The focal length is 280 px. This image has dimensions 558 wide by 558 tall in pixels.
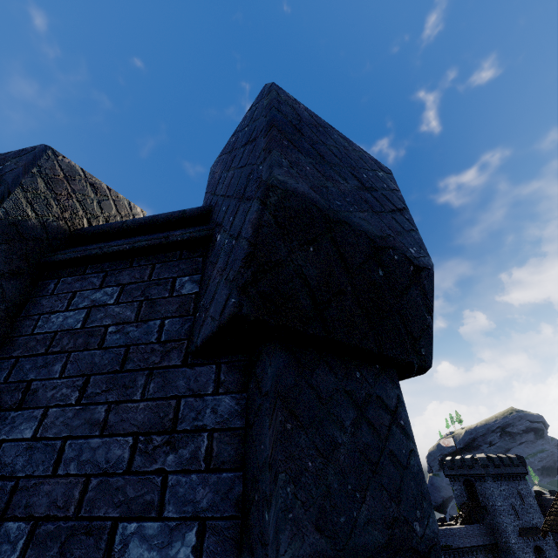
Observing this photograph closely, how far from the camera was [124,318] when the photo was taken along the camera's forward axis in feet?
5.61

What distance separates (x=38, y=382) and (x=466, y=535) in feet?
238

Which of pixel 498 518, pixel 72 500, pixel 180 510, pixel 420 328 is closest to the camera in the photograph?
pixel 180 510

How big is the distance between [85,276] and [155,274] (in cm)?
58

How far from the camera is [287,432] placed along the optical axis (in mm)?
1073

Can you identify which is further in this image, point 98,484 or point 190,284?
point 190,284

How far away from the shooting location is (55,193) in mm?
2311

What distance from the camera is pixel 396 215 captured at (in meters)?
2.00

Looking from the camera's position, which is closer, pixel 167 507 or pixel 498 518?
pixel 167 507

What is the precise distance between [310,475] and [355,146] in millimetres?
2297

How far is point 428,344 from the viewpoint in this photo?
1.73 m

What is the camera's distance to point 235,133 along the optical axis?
2.37 m

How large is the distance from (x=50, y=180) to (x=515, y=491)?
7979 cm

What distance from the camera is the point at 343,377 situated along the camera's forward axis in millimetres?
1389

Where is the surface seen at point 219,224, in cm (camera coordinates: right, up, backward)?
(-39, 35, -180)

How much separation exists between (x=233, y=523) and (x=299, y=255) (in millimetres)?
1091

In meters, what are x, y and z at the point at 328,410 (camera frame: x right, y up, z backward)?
(0.22, -0.58, -1.24)

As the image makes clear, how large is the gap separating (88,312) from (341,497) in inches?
68.9

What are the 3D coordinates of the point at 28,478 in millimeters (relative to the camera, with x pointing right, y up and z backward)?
(-1151, -915, -1281)

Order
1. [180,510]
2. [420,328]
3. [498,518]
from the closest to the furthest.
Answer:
[180,510], [420,328], [498,518]

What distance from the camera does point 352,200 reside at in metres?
1.69

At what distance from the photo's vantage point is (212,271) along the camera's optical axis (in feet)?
5.17

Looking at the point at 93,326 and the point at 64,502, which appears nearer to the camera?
the point at 64,502
